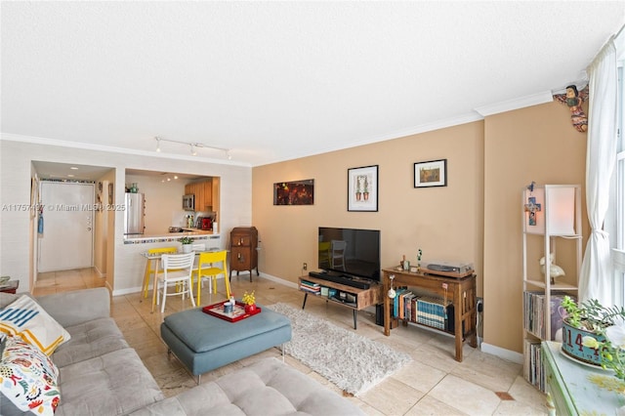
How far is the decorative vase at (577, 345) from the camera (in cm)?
149.4
